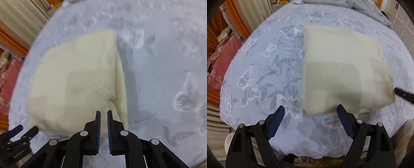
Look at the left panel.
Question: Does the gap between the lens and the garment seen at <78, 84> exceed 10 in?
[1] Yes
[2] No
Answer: [2]

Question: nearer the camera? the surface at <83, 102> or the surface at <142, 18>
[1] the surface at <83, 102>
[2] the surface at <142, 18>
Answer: [1]

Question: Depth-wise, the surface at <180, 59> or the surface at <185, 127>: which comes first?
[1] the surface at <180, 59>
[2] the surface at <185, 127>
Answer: [2]

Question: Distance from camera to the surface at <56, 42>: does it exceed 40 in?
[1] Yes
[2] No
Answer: [2]

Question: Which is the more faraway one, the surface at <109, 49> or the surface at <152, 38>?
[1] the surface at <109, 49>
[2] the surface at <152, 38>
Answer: [2]

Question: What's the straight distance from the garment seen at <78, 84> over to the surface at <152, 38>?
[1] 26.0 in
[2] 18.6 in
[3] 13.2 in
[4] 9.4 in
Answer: [4]

